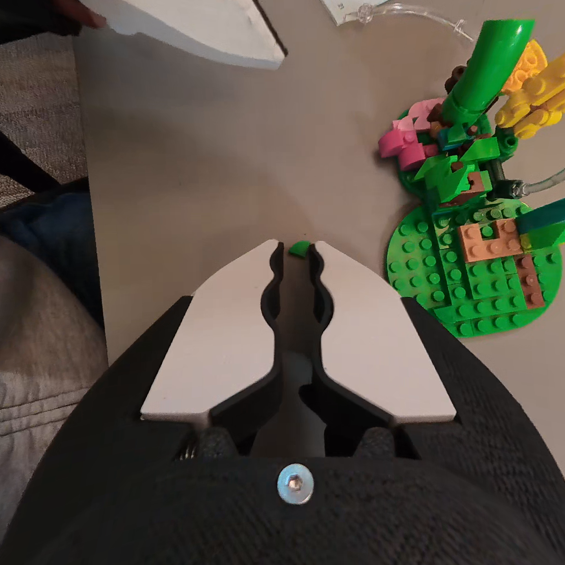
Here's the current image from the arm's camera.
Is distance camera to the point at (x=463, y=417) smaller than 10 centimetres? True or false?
true
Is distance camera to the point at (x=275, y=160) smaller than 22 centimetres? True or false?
true
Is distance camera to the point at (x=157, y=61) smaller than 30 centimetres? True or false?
true
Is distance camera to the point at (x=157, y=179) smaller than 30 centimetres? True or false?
true
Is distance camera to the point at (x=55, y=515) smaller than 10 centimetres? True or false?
true
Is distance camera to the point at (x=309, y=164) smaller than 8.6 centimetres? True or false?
false
